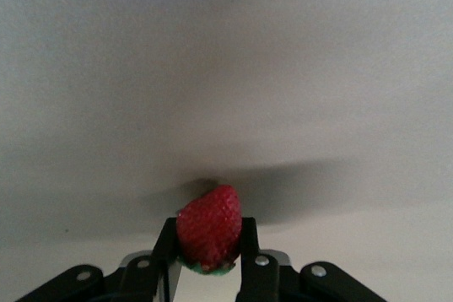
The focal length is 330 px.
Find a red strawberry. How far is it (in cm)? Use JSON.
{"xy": [208, 223], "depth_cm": 13.1}
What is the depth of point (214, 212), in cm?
13.3
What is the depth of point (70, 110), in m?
0.12
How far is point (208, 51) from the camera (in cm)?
11.0
